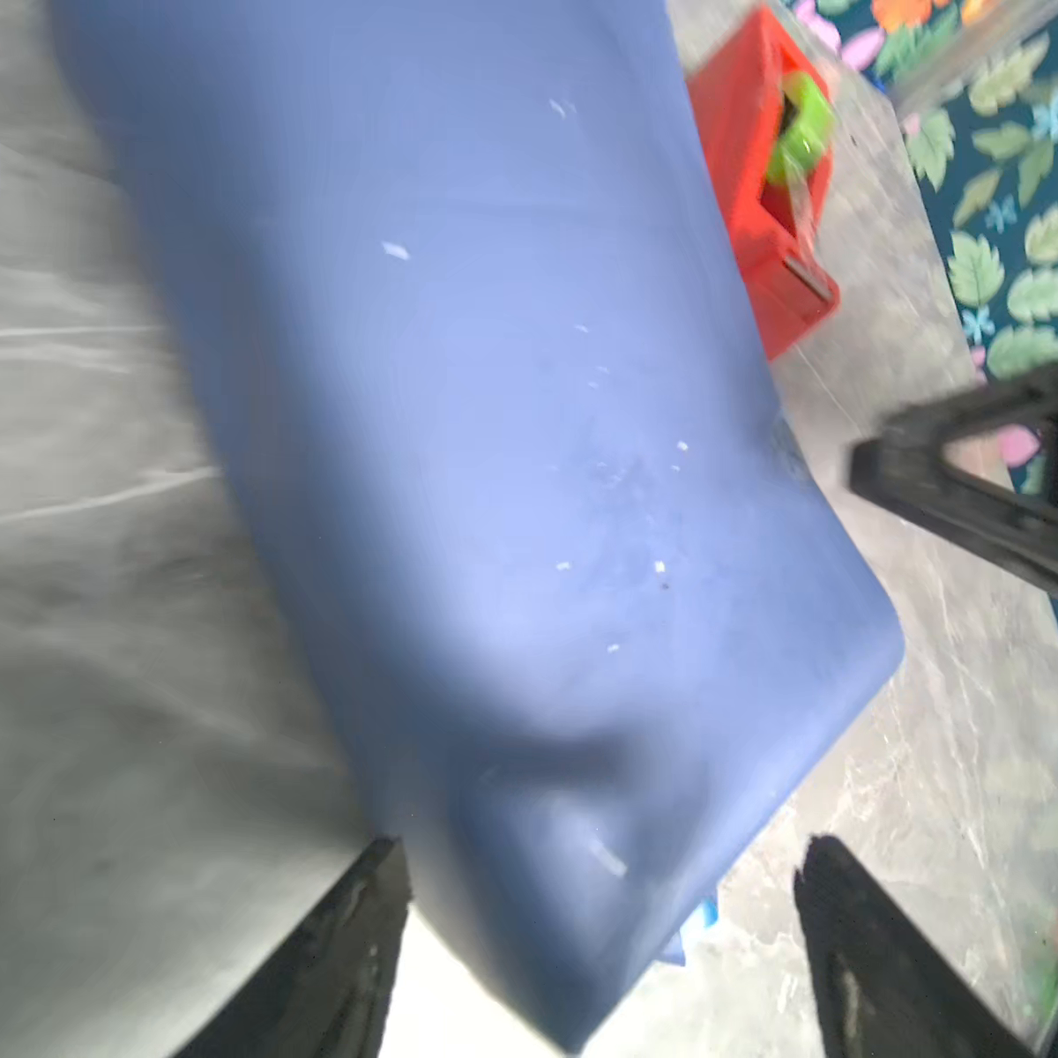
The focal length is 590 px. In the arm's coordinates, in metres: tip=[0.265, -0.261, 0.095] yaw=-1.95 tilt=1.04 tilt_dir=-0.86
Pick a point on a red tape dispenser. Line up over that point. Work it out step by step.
Red tape dispenser: pixel (759, 90)
Spot straight below the gripper: (580, 872)
Offset right in the image ≈ 0.093 m
Offset up in the image ≈ 0.283 m
Image right, in the arm's axes = (cos(yaw), sin(yaw)) = (cos(-1.95), sin(-1.95)) = (-0.370, -0.929)
Image up, in the arm's axes = (-sin(yaw), cos(yaw)) = (0.929, -0.370)
Move = offset right × image right + offset up × image up = 0.093 × (-0.370, -0.929) + 0.283 × (0.929, -0.370) = (0.228, -0.191) m
Target = tip + move = (0.265, -0.261) + (0.228, -0.191) = (0.493, -0.452) m
Length of the move = √(0.228² + (-0.191)²) = 0.297 m
Lined up before moving (within 0.02 m)? 0.297 ≥ 0.02, so no
